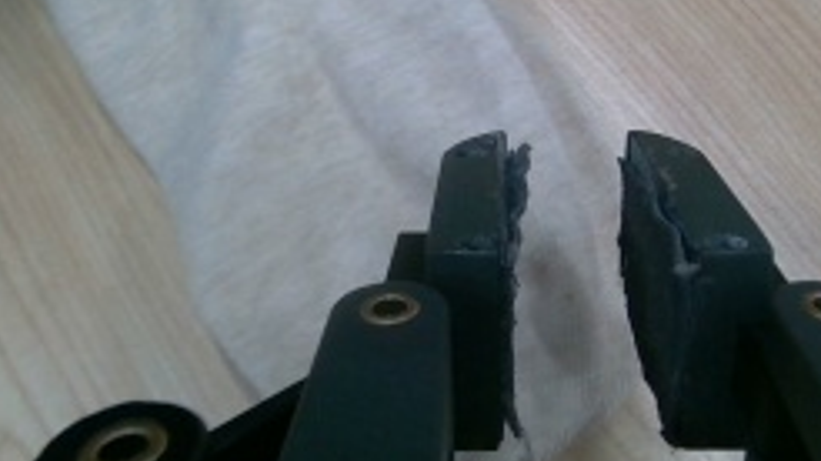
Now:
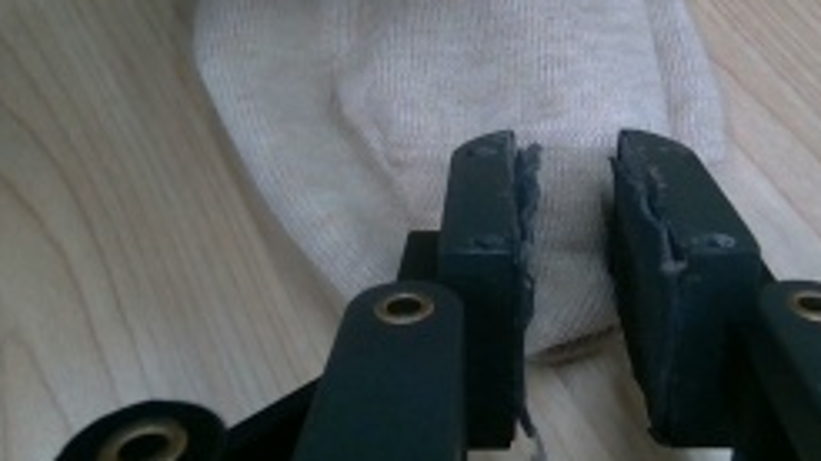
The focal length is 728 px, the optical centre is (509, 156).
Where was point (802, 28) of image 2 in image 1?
out of view
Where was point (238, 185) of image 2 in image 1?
[89, 126]
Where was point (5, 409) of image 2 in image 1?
out of view
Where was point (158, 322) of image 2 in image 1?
[34, 226]
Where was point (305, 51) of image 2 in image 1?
[130, 24]
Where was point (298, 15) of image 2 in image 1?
out of view
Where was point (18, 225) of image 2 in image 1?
out of view
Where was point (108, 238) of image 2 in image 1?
out of view
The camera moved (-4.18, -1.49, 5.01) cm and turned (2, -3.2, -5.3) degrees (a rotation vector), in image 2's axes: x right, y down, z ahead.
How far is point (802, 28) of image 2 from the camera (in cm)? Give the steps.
In image 1: out of view, so can't triangulate
Depth ~ 13.0 cm
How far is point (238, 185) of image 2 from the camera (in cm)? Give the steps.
In image 1: (89, 126)
Lens distortion: small
With the camera's turn undone = (89, 126) rotated by (-2, 3.2, 5.3) degrees = (145, 116)
Shift in x = 145 - 238 = -93 px
Pixels from centre = 145 - 509 = -364 px
Depth = (focal length * move right - pixels from centre * move ahead) / shift = (728 * (-4.18) - (-364) * 5.01) / (-93) = (-3043.04 - (-1823.64)) / (-93) = -1219.4 / (-93) = 13.1 cm
